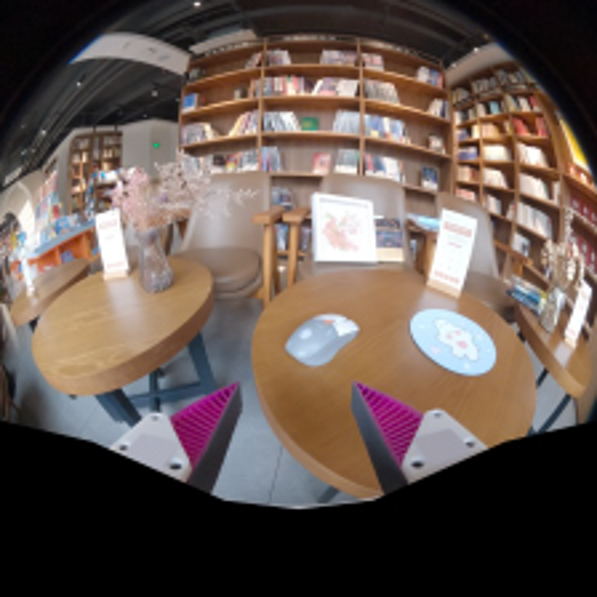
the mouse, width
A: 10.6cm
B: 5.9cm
B: 5.9cm

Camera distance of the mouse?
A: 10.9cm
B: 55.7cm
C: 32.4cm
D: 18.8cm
C: 32.4cm

